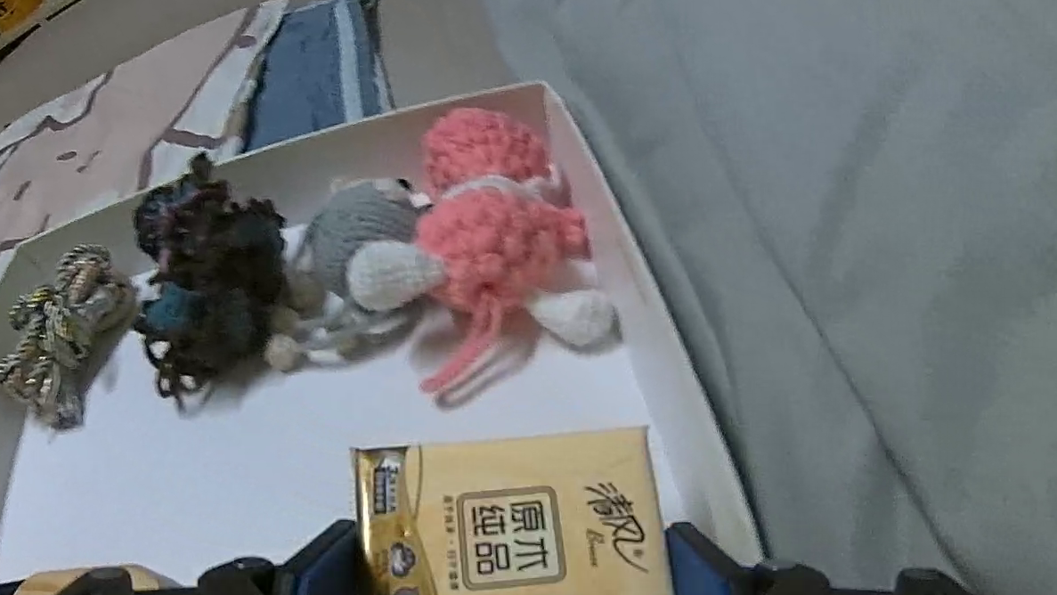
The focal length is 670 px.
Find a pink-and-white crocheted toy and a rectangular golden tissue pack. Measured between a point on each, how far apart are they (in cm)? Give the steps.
Pink-and-white crocheted toy: at (492, 240), depth ≈ 23.5 cm
Rectangular golden tissue pack: at (502, 550), depth ≈ 12.7 cm
Gap in the image plane ≈ 8.2 cm
Depth gap = 23.5 - 12.7 = 10.8 cm
Total distance = sqrt(gap in the image plane^2 + depth gap^2) = sqrt(8.2^2 + 10.8^2) = 13.6 cm
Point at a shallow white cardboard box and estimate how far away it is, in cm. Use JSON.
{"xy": [156, 484], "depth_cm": 24.5}
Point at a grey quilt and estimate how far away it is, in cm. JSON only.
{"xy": [888, 75], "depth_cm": 13.5}
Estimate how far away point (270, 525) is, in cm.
22.9
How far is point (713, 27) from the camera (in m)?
0.200
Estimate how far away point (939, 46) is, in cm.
12.5
